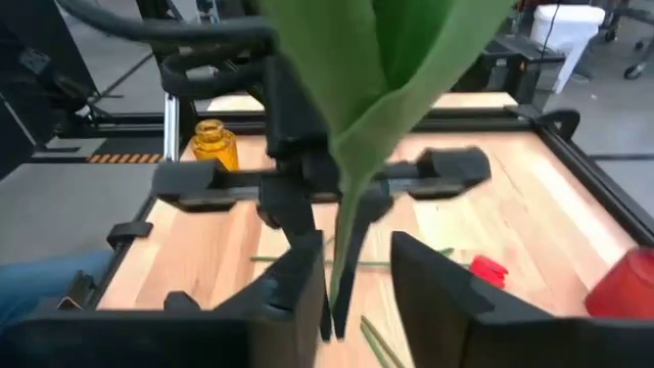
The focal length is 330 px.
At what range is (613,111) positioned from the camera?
252.2cm

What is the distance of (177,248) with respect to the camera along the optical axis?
0.47m

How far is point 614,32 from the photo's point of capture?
139.08 inches

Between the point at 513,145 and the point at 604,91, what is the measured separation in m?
3.00

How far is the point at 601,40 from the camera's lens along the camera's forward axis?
3.57 meters

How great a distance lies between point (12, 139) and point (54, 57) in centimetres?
74.3

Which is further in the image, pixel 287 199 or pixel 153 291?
pixel 153 291

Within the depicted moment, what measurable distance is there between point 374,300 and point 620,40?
4.75 m

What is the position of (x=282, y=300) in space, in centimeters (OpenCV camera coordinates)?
(-0.9, 2.1, 6.1)

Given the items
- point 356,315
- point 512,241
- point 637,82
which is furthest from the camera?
point 637,82

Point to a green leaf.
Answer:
(393,71)

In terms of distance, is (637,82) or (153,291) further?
(637,82)

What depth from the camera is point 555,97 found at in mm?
2716

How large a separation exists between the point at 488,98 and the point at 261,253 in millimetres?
665

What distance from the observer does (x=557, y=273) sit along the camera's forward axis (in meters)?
0.43

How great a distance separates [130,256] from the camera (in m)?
0.46

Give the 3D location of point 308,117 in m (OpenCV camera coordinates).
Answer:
(-0.011, -0.037, 0.177)

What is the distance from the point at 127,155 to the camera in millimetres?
2117
